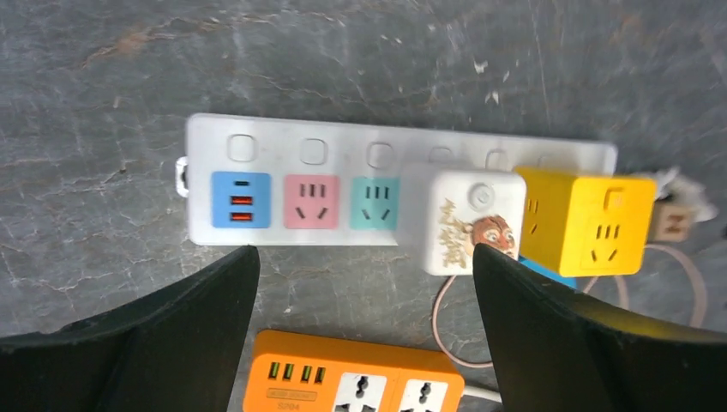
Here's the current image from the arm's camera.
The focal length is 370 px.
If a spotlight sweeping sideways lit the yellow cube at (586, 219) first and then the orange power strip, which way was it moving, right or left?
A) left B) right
A)
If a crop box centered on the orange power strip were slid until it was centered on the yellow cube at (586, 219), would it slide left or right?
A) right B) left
A)
